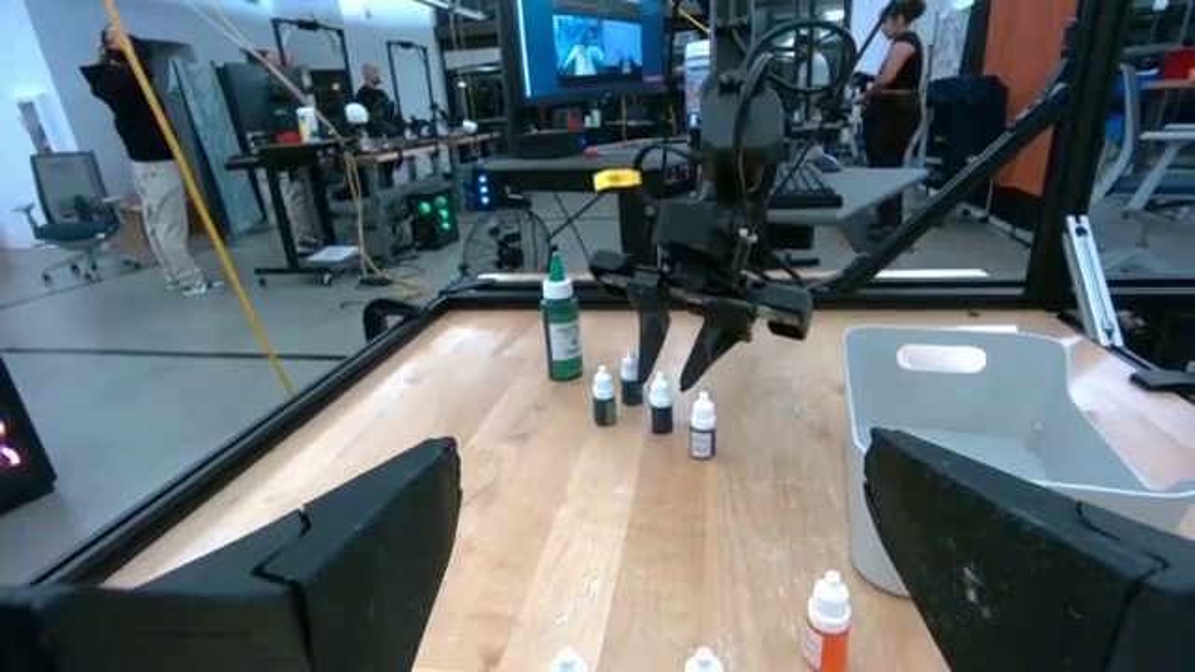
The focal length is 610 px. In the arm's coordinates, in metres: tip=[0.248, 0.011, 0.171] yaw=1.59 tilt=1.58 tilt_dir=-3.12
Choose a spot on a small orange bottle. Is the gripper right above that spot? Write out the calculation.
Small orange bottle: pixel (828, 616)
Spot straight below the gripper: below the image
Offset right in the image ≈ 0.080 m
Offset up in the image ≈ 0.109 m
Image right, in the arm's axes = (cos(yaw), sin(yaw)) = (cos(1.59), sin(1.59)) = (-0.019, 1.000)
Image up, in the arm's axes = (-sin(yaw), cos(yaw)) = (-1.000, -0.019)
Move = offset right × image right + offset up × image up = 0.080 × (-0.019, 1.000) + 0.109 × (-1.000, -0.019) = (-0.111, 0.078) m
New position = tip + move = (0.248, 0.011) + (-0.111, 0.078) = (0.137, 0.089) m
Distance to move = √((-0.111)² + 0.078²) = 0.136 m
Lined up (within 0.02 m)? 0.136 ≥ 0.02, so no
